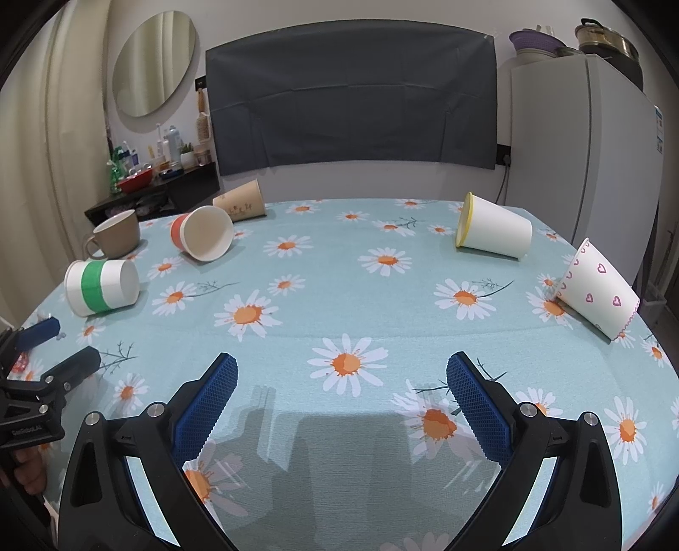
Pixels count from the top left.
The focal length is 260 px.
Which has the larger depth value, the yellow-rimmed white cup or point (427, 196)? (Use "NOT_FOUND" if it's out of view.)
Answer:
point (427, 196)
Do you have the brown paper cup in sight?
Answer:
yes
Can you tell if point (482, 407) is more than 5.6 centimetres away from the camera?
Answer:
yes
At which pixel can you see an orange-banded cup, and how far away, in centimetres? (Use "NOT_FOUND" if it's out of view.)
Answer:
(203, 232), 30.5 centimetres
